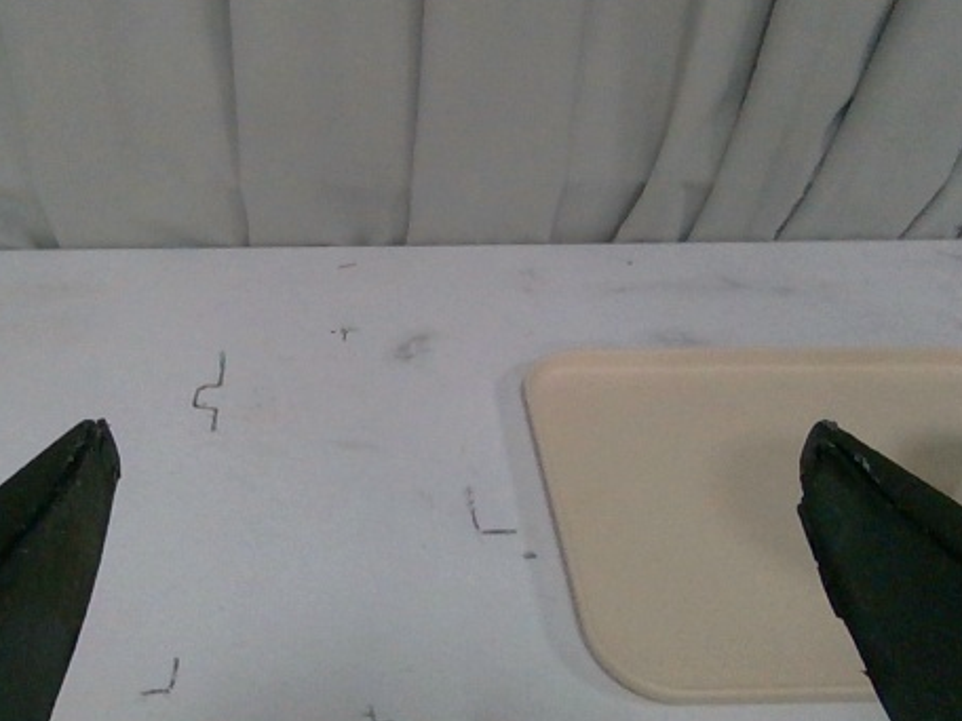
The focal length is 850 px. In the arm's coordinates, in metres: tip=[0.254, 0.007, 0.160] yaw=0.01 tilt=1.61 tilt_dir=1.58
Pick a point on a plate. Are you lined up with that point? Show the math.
Plate: at (682, 511)
Where the gripper would land if it went straight down: below the picture
Error right in the picture ≈ 0.156 m
Error up in the picture ≈ 0.226 m
Picture right, in the arm's axes = (cos(yaw), sin(yaw)) = (cos(0.01), sin(0.01)) = (1.000, 0.010)
Picture up, in the arm's axes = (-sin(yaw), cos(yaw)) = (-0.010, 1.000)
Move = error right × picture right + error up × picture up = 0.156 × (1.000, 0.010) + 0.226 × (-0.010, 1.000) = (0.154, 0.228) m
New position = tip + move = (0.254, 0.007) + (0.154, 0.228) = (0.408, 0.235) m
Length of the move = √(0.154² + 0.228²) = 0.275 m
Lined up (within 0.02 m)? 0.275 ≥ 0.02, so no
